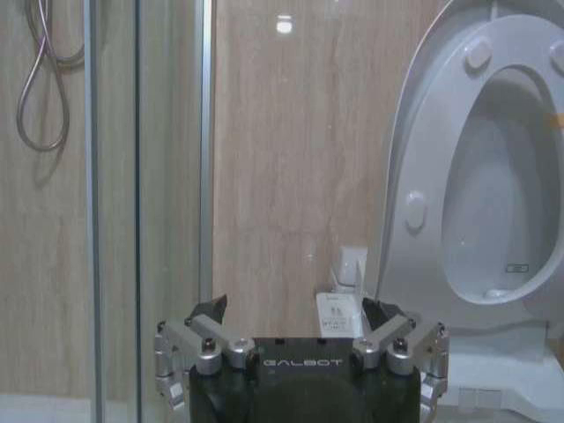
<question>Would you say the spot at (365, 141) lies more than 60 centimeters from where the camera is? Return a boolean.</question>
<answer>True</answer>
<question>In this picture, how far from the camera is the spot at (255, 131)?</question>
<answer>About 85.7 centimeters.</answer>
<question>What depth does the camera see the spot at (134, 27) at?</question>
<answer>About 47.8 centimeters.</answer>
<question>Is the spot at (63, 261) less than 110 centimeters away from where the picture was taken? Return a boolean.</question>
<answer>True</answer>
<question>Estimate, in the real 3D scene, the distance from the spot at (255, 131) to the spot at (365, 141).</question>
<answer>About 33.1 centimeters.</answer>
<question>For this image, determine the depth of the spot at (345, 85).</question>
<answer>About 85.9 centimeters.</answer>
